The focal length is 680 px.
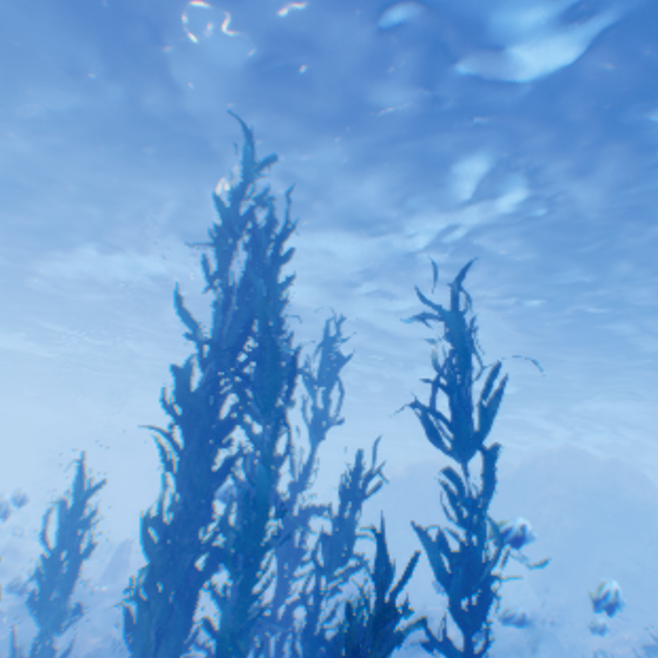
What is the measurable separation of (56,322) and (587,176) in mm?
27391

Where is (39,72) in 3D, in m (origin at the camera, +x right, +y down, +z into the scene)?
(-5.72, -5.15, 14.58)

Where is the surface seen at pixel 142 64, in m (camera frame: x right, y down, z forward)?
(-3.48, -5.08, 13.67)

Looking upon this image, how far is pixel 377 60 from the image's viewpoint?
12245 millimetres

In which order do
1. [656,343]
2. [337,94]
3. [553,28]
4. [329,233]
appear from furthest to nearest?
[656,343] > [329,233] > [337,94] > [553,28]

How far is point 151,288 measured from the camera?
27075 millimetres

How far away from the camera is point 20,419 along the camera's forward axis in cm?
7968

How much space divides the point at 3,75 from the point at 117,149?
282 cm

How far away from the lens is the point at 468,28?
11070 mm

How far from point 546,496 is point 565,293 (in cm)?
1465

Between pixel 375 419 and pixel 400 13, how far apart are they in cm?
3956

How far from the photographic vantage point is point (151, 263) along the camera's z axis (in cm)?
2433

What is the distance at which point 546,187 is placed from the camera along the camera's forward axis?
50.0 feet

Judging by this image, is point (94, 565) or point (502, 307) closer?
point (502, 307)

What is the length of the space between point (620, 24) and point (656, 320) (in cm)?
1414

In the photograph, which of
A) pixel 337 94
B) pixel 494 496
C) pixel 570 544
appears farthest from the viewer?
pixel 494 496

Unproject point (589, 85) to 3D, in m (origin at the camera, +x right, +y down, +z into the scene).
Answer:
(4.71, -4.38, 11.78)

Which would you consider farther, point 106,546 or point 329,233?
point 106,546

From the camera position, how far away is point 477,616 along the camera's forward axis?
6.56m

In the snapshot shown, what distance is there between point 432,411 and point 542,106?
7.95 meters

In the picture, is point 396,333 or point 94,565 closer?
point 396,333

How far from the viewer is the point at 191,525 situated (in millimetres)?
7408

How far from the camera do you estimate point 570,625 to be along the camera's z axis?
25713 millimetres
